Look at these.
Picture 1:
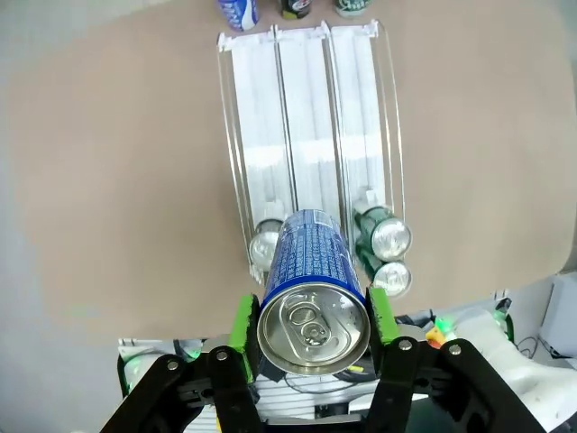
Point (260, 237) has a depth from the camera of 0.398 m.
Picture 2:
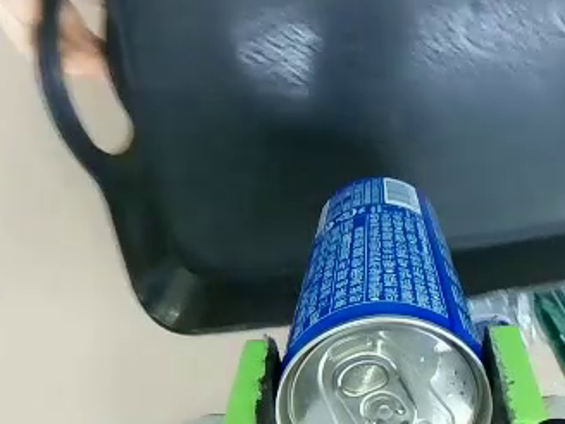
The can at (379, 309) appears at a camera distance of 0.131 m.
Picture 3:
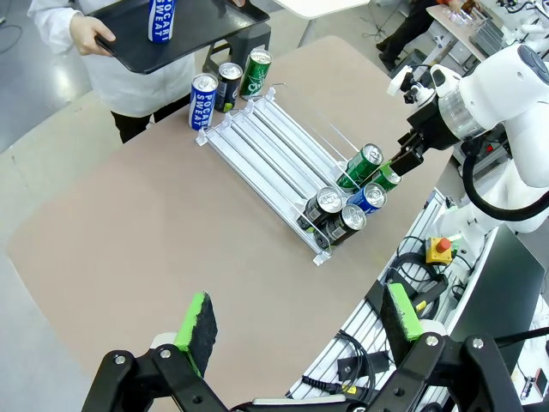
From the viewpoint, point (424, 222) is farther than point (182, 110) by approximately 0.280 m.
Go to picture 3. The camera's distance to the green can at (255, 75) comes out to 0.672 m.
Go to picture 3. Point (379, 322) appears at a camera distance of 0.778 m.
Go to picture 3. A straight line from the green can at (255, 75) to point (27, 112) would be 1.705 m long.
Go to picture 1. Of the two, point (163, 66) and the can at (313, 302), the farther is point (163, 66).
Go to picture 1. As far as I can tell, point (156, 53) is 0.445 m from the camera.
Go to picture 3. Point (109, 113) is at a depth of 1.581 m.
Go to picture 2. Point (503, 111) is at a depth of 0.300 m.
